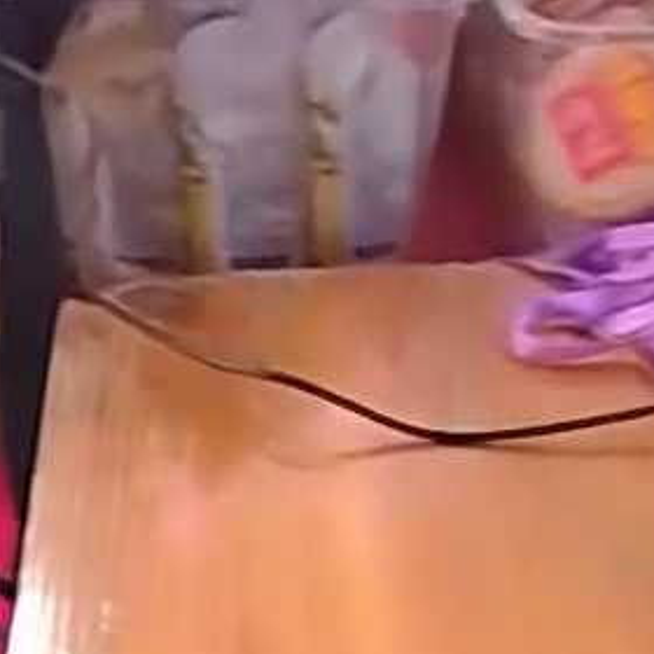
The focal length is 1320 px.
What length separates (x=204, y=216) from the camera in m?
0.605

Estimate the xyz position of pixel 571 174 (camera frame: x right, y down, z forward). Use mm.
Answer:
(105, -65, 567)

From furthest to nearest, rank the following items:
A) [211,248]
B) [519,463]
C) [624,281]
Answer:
[211,248]
[624,281]
[519,463]

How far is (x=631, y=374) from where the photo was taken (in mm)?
484

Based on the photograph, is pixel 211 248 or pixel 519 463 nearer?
pixel 519 463

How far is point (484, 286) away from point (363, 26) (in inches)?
4.78

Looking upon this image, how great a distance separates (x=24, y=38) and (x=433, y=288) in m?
0.176

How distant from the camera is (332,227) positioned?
60.9 centimetres

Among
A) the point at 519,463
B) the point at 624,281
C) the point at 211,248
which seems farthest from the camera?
the point at 211,248

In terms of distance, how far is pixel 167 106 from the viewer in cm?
55.7

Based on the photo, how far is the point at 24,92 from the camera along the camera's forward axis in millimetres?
515

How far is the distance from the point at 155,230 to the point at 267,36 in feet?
0.333

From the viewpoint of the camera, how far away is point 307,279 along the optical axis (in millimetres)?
541

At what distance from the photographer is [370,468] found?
1.494 ft

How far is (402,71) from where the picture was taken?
0.604m

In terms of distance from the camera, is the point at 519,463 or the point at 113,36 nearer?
the point at 519,463

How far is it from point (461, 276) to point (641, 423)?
0.401 ft

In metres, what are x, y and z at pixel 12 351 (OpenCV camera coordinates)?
(-0.134, 0.012, 0.584)

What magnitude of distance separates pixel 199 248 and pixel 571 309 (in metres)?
0.190

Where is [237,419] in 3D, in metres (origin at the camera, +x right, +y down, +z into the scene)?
(-0.031, 0.032, 0.458)

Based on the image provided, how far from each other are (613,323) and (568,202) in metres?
0.096

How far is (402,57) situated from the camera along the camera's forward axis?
591 millimetres
